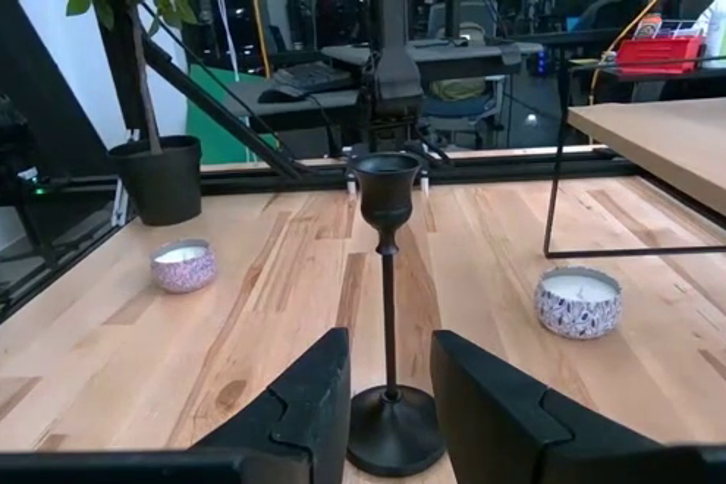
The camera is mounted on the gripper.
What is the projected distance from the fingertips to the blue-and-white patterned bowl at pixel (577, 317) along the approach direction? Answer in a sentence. That'd be 21.7 cm.
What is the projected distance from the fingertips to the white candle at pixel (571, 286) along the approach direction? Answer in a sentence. That'd be 24.8 cm.
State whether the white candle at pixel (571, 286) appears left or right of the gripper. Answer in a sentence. I'm going with right.
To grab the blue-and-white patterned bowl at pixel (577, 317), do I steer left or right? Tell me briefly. Right, no doubt.
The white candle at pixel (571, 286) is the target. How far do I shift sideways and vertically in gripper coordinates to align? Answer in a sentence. You'd move 15.9 cm right and 9.1 cm down.
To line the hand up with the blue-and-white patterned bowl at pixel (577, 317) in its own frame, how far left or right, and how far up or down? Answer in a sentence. Shift 15.2 cm right and 10.2 cm down.
